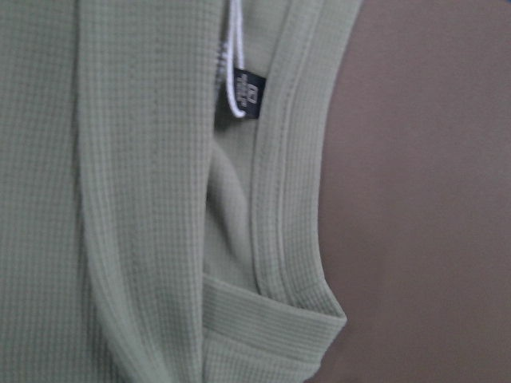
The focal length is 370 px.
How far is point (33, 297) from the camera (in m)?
0.123
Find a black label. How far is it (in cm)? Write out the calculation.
Location: (249, 84)
Endpoints: (243, 110), (250, 72)
Size in the image = sqrt((250 - 243)**2 + (110 - 72)**2) = 39 px
True size ~ 1.5 cm
Distance from the camera = focal length * true size / size in the image = 370 * 1.5 / 39 = 14.2 cm
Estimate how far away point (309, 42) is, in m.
0.139
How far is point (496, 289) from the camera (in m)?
0.185
